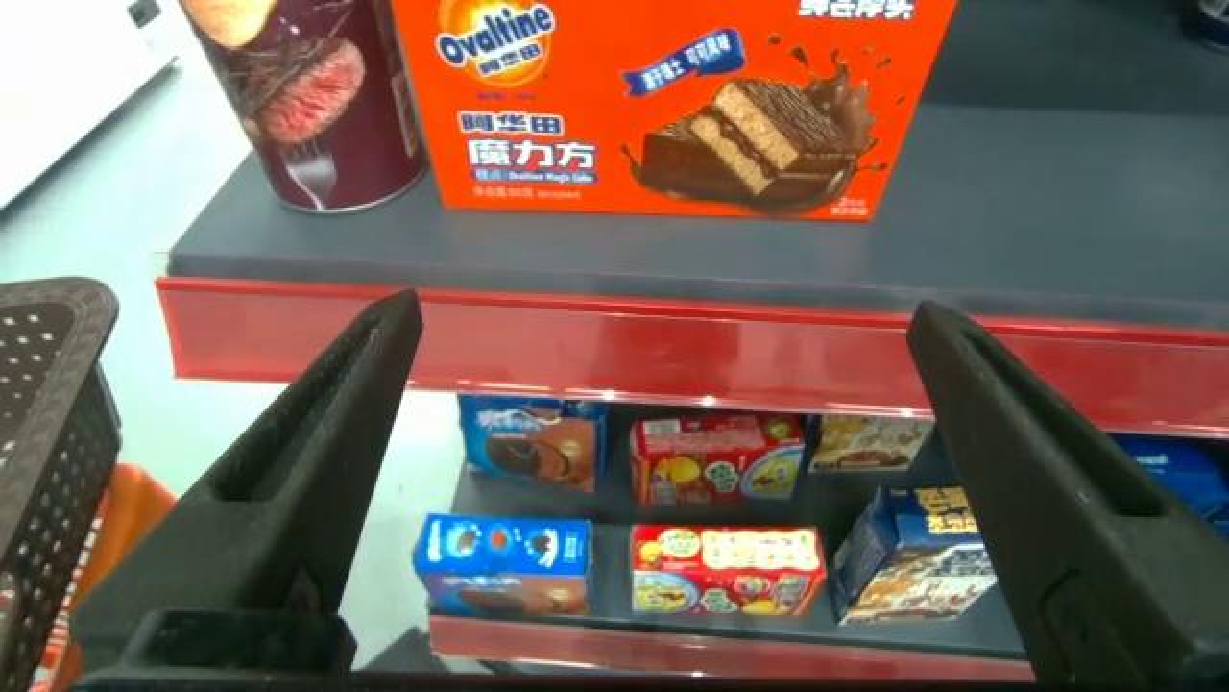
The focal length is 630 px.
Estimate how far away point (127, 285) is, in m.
1.450
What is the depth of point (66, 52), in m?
1.713
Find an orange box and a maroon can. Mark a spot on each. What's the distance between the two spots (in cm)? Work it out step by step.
Orange box: pixel (684, 106), depth ≈ 21.4 cm
Maroon can: pixel (304, 54), depth ≈ 21.1 cm
Difference in the image plane ≈ 12.9 cm
Depth difference = 21.4 - 21.1 = 0.3 cm
Total distance = √(difference in the image plane² + depth difference²) = √(12.9² + 0.3²) = 12.9 cm
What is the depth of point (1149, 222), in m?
0.246
